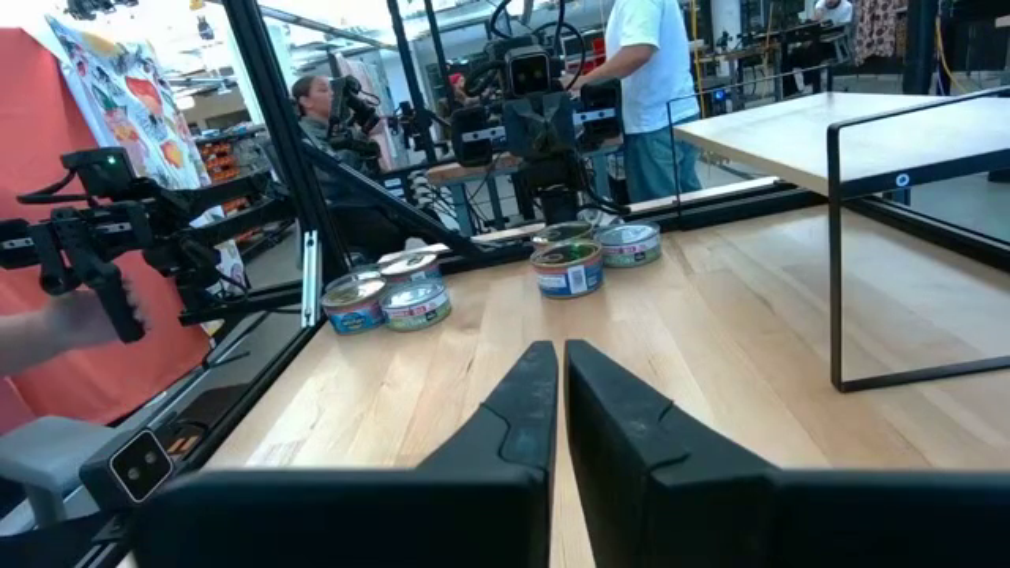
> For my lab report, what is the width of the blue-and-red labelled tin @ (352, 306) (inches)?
2.7
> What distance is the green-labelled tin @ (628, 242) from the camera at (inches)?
23.5
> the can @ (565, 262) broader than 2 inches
yes
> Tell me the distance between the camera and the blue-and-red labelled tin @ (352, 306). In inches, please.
23.4
